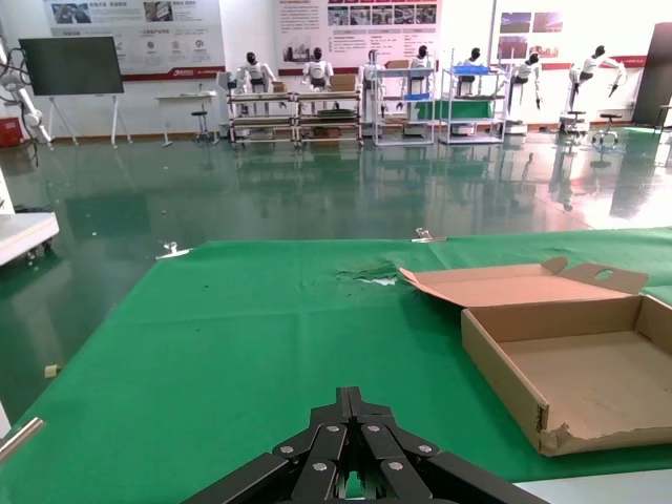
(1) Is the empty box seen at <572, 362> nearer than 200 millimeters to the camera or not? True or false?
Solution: false
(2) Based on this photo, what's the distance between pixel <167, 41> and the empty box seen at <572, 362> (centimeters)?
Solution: Somewhere around 586.8 centimeters.
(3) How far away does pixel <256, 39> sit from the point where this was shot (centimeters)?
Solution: Pixel <256, 39> sits about 528.7 centimeters away.
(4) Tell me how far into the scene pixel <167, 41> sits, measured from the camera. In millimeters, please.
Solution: The depth is 5102 millimeters.
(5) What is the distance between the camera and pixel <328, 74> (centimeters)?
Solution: That's 507.0 centimeters.
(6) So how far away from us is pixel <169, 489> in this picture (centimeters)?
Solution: Maybe 34.6 centimeters.
